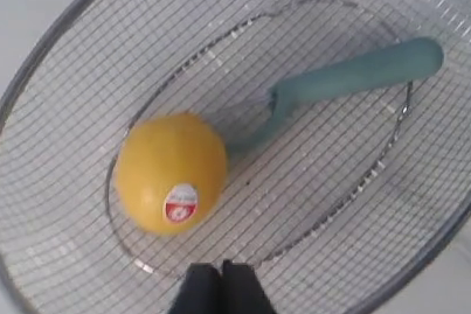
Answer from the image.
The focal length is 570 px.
The true width of the lemon is 2 inches.
